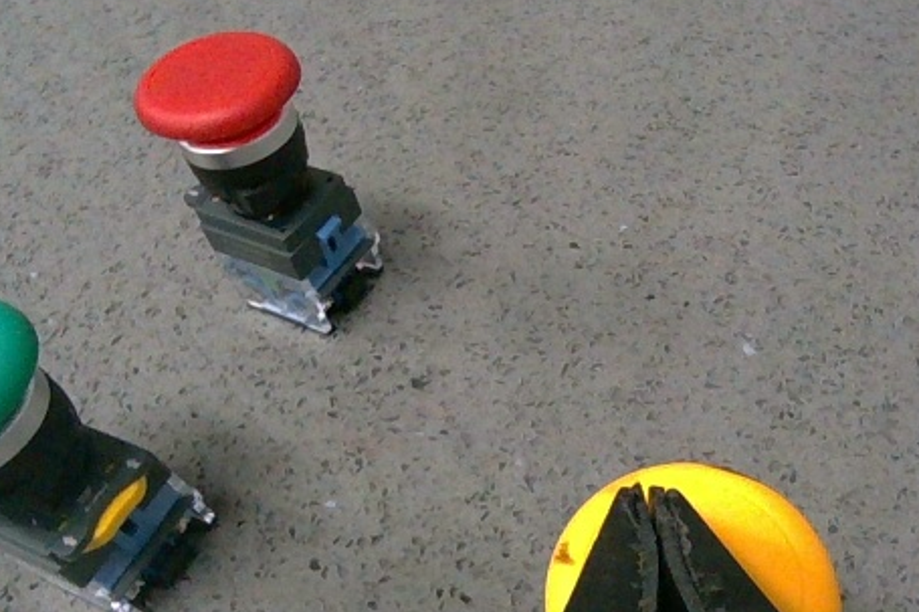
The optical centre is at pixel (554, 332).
Question: camera frame is x right, y up, z backward. where is the red button, in inches?
Answer: (-3.2, 2.3, -7.5)

